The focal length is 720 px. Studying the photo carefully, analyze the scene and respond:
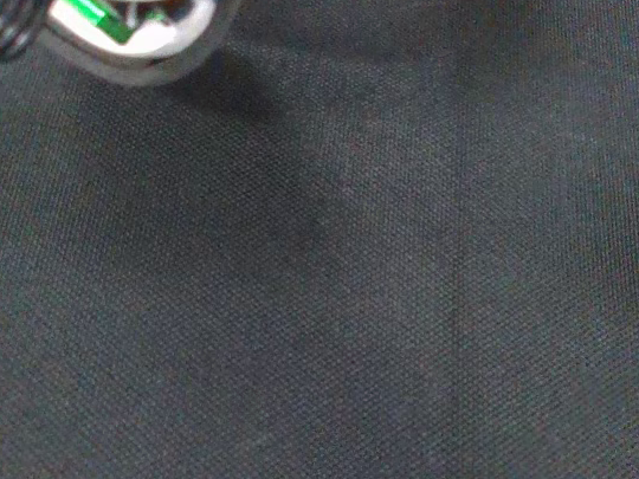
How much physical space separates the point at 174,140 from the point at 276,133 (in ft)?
0.058

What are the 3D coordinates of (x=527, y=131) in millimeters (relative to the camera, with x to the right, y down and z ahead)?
(37, -19, 132)

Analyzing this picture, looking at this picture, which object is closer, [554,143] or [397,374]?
[397,374]

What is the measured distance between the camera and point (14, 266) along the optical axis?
0.111m

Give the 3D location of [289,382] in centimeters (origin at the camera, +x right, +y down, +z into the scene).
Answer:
(-0.5, 2.2, 10.8)

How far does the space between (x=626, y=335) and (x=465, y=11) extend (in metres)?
0.068

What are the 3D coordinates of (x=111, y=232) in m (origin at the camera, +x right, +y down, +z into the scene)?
(-0.033, -0.001, 0.116)

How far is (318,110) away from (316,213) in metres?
0.021

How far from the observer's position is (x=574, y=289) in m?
0.119

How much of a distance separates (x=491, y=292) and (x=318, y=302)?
28mm

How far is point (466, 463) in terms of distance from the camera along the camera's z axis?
0.345ft

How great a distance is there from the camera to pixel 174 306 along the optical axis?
11.1 cm

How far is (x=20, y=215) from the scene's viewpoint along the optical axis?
115mm

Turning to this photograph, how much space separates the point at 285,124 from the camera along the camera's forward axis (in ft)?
0.418

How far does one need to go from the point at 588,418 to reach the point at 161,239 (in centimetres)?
7.2

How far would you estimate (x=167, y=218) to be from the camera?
118 millimetres

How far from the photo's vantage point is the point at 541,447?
10.7 cm

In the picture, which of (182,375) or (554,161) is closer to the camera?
(182,375)

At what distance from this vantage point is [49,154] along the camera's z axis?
12.1 cm

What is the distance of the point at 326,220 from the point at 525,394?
42 mm
